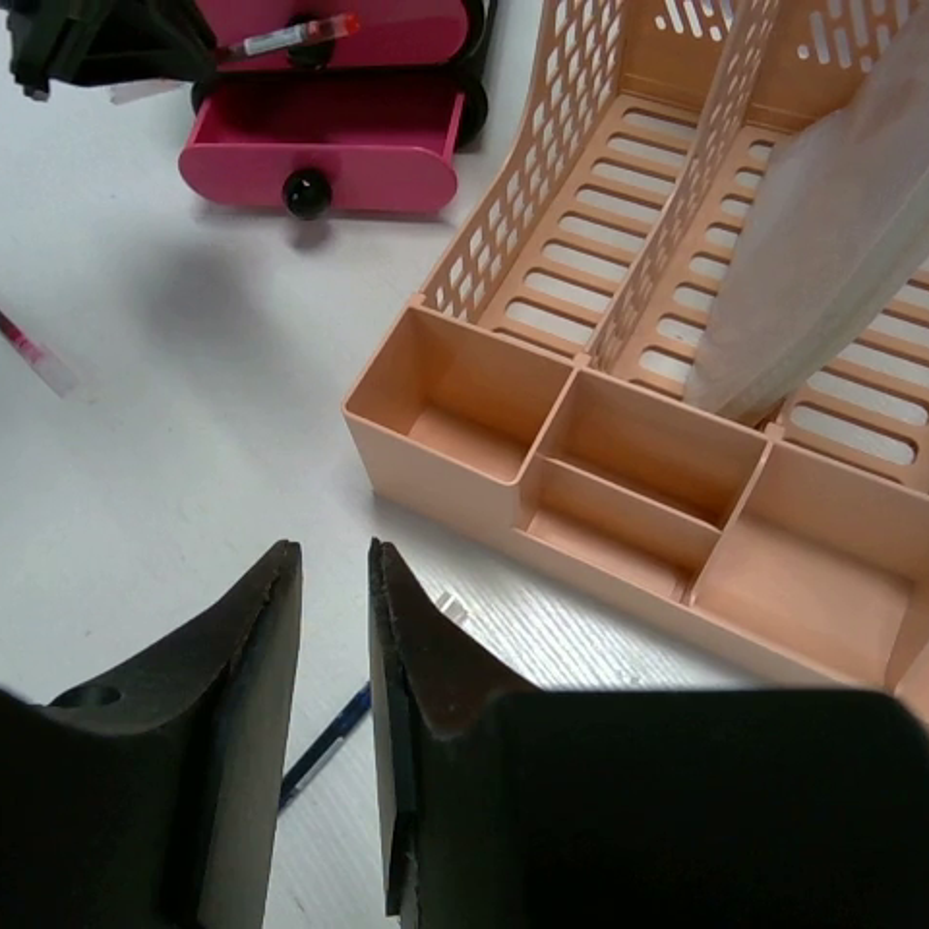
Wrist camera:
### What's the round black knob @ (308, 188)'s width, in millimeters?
~29 mm.

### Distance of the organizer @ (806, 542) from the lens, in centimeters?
~33.5 cm.

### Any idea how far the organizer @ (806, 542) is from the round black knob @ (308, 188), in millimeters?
~327 mm.

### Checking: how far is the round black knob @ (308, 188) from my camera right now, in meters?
~0.451 m.

